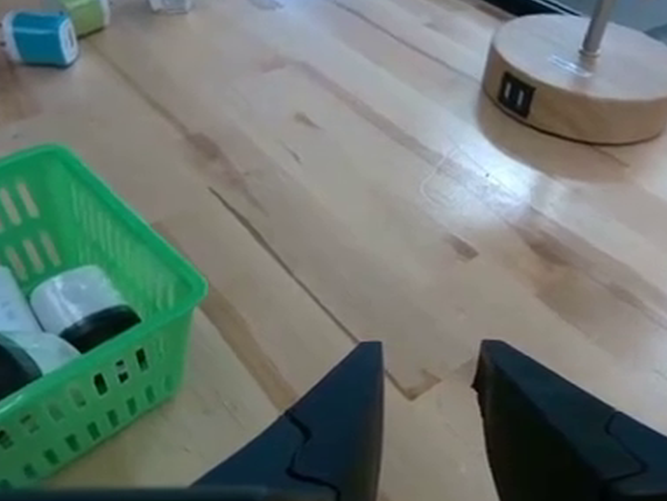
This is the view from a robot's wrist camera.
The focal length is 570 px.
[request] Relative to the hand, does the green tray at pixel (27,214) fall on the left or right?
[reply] I'd say left.
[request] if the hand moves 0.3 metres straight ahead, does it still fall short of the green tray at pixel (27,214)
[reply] No.
